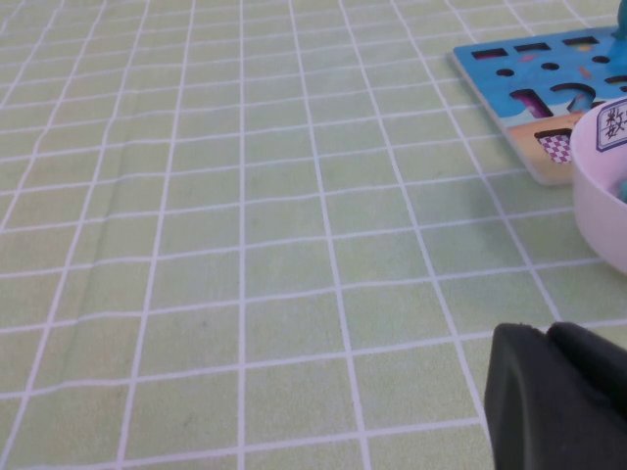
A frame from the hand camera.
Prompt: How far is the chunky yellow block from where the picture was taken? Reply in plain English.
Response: I don't see any chunky yellow block in this image.

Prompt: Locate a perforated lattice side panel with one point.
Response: I don't see any perforated lattice side panel in this image.

